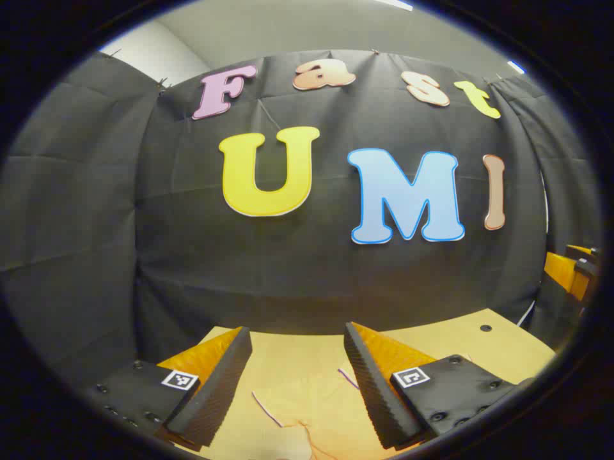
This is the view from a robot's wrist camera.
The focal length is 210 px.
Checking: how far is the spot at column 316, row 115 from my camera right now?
68.5 cm.
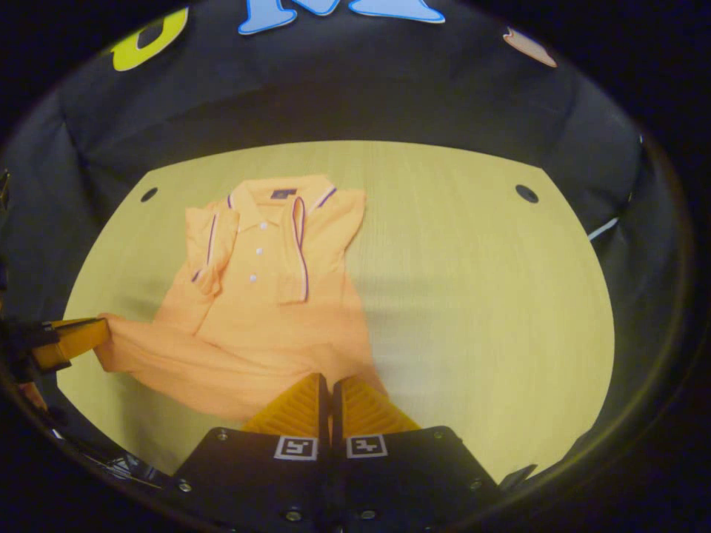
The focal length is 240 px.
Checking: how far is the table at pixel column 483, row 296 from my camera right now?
26.2 cm.
